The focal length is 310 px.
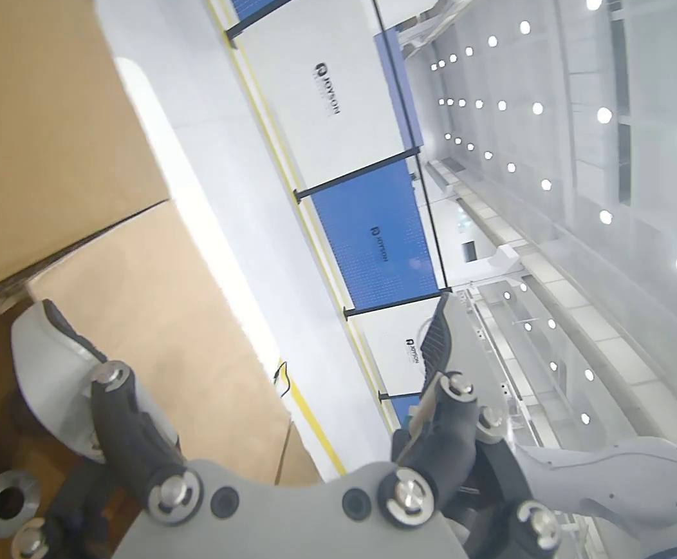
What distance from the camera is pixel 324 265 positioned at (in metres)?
3.423

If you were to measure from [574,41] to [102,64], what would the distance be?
6581mm

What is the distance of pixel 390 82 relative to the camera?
246.2cm

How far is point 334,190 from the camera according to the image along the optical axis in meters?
2.973

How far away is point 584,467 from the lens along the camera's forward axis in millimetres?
444

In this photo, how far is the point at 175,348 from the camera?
174 mm

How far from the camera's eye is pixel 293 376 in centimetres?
219.9

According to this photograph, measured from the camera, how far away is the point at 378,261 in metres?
3.308

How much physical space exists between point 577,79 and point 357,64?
14.563 feet

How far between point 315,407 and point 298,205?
1.893 meters

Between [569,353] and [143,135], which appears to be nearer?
[143,135]

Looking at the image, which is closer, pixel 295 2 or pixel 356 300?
pixel 295 2

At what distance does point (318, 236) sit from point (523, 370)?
573.4 centimetres

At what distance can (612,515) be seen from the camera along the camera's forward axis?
1.318 ft

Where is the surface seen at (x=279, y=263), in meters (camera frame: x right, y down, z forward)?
(-0.462, -0.129, 2.397)

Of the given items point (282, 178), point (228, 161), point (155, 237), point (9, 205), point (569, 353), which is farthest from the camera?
point (569, 353)

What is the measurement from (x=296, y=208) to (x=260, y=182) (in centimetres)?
71.1

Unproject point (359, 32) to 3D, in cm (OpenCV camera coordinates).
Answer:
(16.1, -182.2, 228.0)

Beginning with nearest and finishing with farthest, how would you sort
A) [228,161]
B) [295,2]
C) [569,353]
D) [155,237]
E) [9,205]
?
[9,205] → [155,237] → [228,161] → [295,2] → [569,353]

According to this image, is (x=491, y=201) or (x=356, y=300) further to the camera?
(x=491, y=201)

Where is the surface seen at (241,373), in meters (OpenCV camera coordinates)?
(-0.077, 0.075, 0.237)

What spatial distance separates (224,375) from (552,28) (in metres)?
6.887

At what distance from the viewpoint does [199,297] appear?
0.677 ft
